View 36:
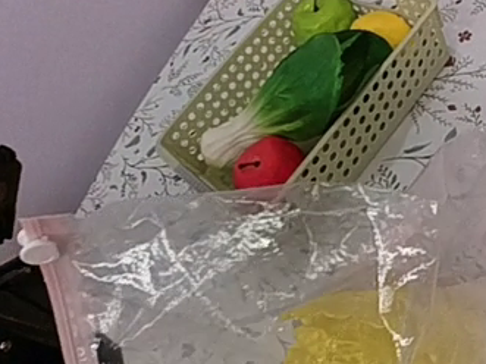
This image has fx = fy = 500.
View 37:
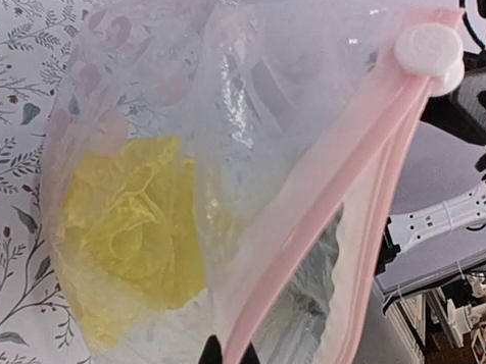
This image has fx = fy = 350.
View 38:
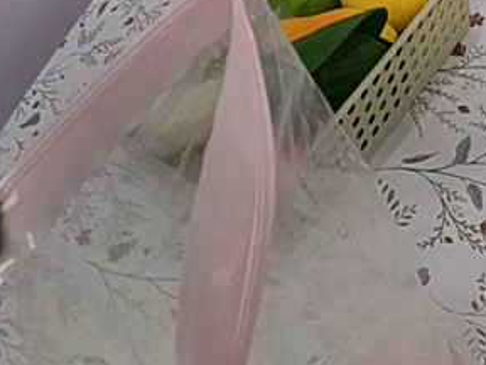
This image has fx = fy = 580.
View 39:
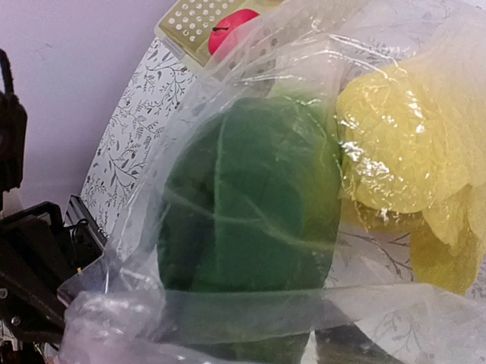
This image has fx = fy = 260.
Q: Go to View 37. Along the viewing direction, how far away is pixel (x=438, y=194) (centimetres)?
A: Looks like 67.0 cm.
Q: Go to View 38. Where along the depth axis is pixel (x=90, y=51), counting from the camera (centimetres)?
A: That's 68.3 cm.
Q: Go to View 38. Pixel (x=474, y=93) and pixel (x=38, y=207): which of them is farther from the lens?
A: It's pixel (x=474, y=93).
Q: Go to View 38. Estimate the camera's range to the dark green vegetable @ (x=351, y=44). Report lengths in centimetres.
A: About 39.5 cm from the camera.
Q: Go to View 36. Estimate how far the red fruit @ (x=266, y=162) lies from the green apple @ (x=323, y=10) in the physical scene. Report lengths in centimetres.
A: My estimate is 20.6 cm.
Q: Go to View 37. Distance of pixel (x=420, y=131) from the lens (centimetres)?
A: Its depth is about 64.2 cm.
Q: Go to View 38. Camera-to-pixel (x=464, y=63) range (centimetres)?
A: 46.1 cm from the camera.
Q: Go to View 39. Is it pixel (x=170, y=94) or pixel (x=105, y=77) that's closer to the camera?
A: Pixel (x=170, y=94), it seems.
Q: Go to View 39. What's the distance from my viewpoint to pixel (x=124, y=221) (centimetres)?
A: About 36.9 cm from the camera.
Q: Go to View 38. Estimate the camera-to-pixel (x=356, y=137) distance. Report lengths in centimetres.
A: Somewhere near 41.8 cm.
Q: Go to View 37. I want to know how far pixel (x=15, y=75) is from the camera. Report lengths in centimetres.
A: 31.7 cm from the camera.
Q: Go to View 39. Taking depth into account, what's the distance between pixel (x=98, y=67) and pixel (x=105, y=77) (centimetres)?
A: 2.8 cm or so.
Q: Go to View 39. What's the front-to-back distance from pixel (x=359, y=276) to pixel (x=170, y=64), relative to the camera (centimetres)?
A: Pixel (x=170, y=64) is farther by 24.1 cm.
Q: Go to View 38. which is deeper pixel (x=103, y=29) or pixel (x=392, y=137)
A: Pixel (x=103, y=29), it's more distant.
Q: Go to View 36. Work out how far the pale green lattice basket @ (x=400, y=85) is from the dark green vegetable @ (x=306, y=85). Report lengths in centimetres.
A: 10.4 cm
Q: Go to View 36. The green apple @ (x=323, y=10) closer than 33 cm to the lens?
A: no
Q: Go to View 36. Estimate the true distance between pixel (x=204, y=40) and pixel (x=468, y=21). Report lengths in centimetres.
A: Close to 43.6 cm.
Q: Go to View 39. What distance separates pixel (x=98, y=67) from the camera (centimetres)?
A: It's about 48.2 cm away.
